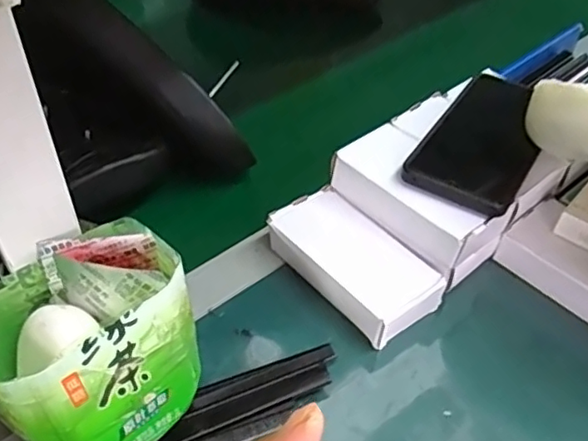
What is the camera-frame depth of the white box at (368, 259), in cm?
45.2
